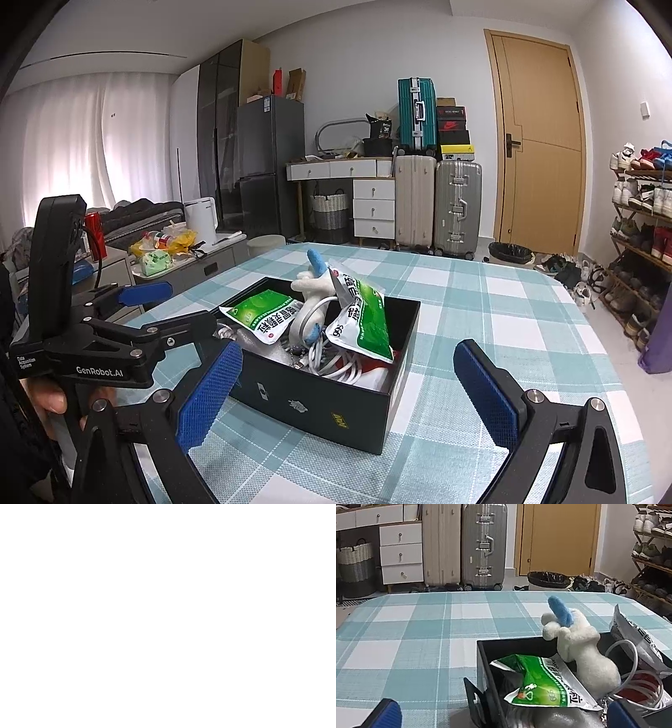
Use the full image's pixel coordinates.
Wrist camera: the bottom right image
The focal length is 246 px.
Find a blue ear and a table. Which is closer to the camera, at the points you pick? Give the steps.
Blue ear: at (562, 612), depth: about 20.8 cm
Table: at (394, 651), depth: about 32.1 cm
Compare the depths: 20.8 < 32.1
Closer to the camera: blue ear
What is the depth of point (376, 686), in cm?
24.8
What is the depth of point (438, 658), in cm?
31.4
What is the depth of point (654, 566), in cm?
146.6
